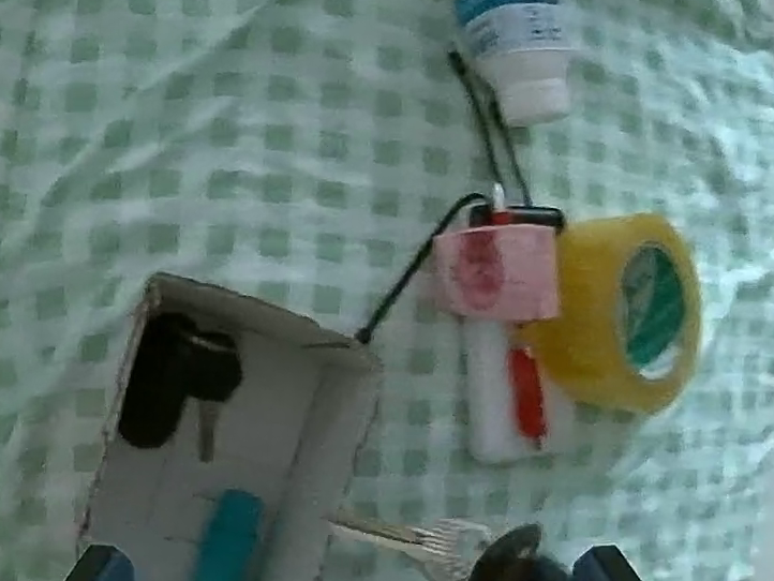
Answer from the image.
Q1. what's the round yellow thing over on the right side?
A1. It's a roll of yellowish packing tape.

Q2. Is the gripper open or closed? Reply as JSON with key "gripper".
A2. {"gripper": "open"}

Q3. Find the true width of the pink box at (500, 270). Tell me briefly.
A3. 0.044 m wide.

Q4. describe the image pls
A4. A blurry wrist-camera view of assorted small items on a checked cloth, including an open cardboard box with a key in it, a fork and a roll of tape.

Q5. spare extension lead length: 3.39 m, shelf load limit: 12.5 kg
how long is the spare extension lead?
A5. 3.39 m

